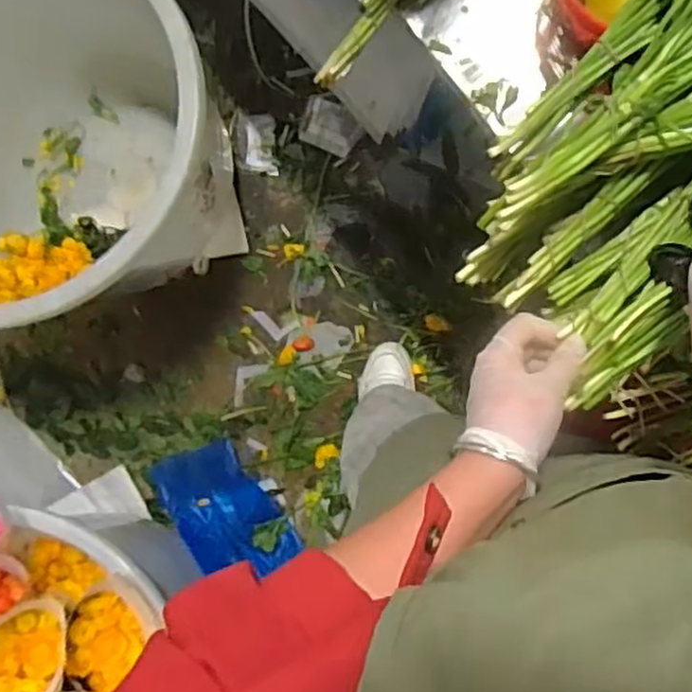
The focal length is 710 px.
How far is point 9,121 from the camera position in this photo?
1.416m

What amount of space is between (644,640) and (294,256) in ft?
4.072

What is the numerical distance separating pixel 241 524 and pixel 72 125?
0.848 m

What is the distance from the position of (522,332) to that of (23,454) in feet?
4.079

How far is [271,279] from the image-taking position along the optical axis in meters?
1.426

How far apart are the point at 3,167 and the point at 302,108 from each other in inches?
21.99

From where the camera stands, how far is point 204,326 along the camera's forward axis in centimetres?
145.8

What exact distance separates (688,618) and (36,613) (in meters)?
0.980

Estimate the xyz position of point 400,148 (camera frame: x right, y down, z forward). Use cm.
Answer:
(11.1, -39.0, 136.7)

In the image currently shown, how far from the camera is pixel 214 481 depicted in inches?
54.79

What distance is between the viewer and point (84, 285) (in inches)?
41.06

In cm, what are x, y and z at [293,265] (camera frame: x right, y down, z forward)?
(-9.1, -16.2, 141.6)

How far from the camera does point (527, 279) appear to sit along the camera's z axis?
513 mm

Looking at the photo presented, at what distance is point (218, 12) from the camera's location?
1.433 meters

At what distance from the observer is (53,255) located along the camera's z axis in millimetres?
1034

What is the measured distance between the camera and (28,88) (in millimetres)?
1412

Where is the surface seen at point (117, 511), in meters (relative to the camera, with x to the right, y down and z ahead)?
(-0.405, 0.297, 1.467)

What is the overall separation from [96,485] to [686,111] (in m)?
1.305
